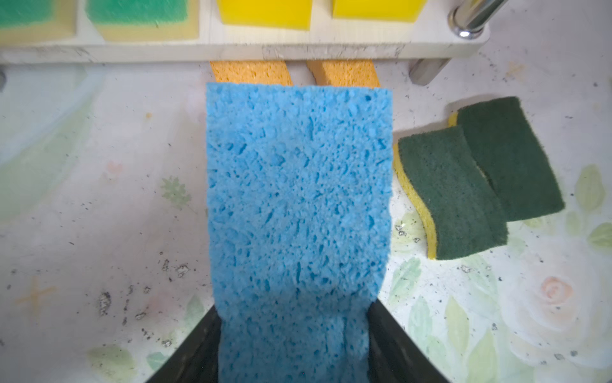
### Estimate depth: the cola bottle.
No cola bottle visible

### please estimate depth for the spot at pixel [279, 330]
7.9 centimetres

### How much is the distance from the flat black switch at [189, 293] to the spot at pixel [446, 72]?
No flat black switch visible

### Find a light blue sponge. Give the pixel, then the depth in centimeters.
[298, 185], 8.4 centimetres

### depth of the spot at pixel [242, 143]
8.3 centimetres

